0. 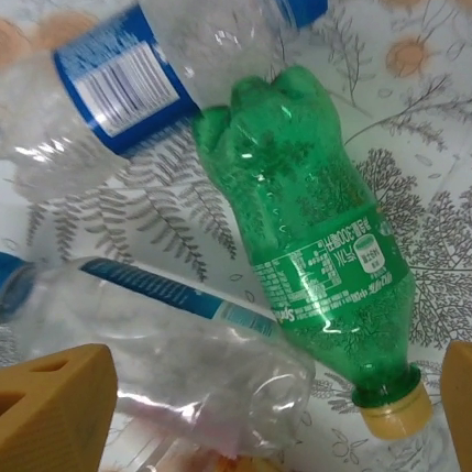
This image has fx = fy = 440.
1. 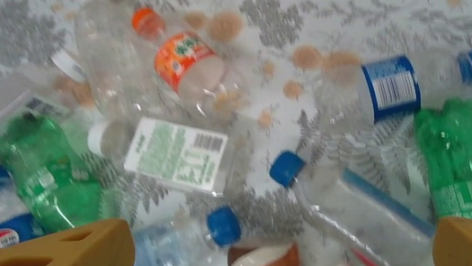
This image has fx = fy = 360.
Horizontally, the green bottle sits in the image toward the right.
